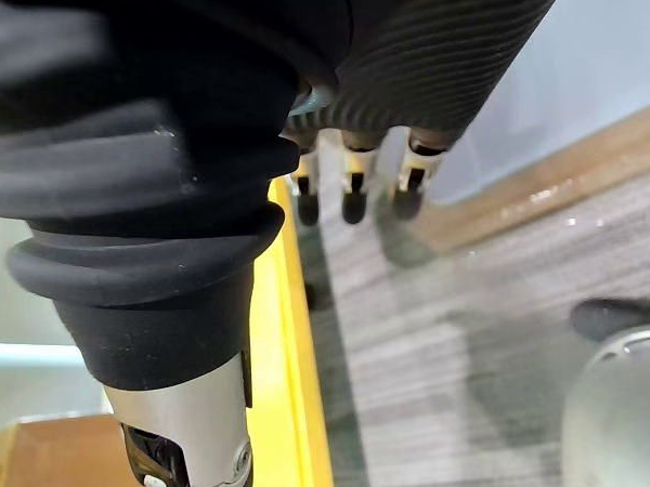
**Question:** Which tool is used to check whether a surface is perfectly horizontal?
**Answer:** A spirit level

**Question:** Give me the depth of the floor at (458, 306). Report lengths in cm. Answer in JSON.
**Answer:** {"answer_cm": 59.2}

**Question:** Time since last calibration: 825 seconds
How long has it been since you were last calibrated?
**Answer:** It has been 825 seconds since my last calibration.

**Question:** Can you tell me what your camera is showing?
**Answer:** A close-up of black and silver robot hand parts beside something bright yellow, with a streaky grey floor and a pale wall behind.

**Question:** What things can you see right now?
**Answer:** Robot hand parts, a yellow-edged object, a grey floor, a pale wall

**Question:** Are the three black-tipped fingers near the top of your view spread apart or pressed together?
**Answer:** Spread apart

